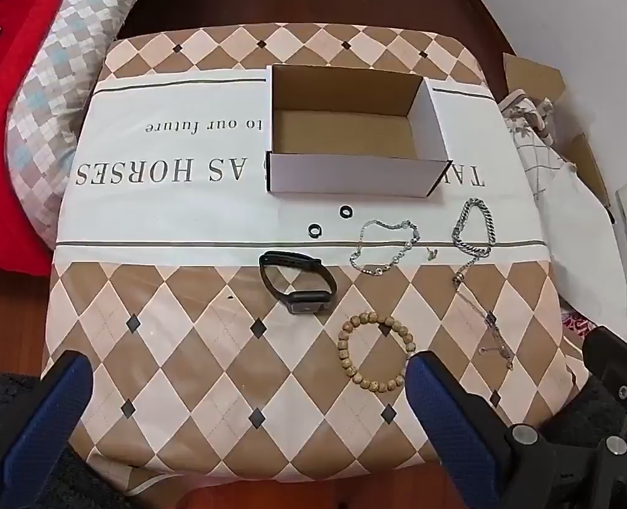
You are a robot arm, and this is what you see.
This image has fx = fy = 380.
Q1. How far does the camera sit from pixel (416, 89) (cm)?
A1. 40.9

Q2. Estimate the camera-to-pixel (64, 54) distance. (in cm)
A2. 43.2

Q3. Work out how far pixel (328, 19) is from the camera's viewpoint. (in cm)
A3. 117.0

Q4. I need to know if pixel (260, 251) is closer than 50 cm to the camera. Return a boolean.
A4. True

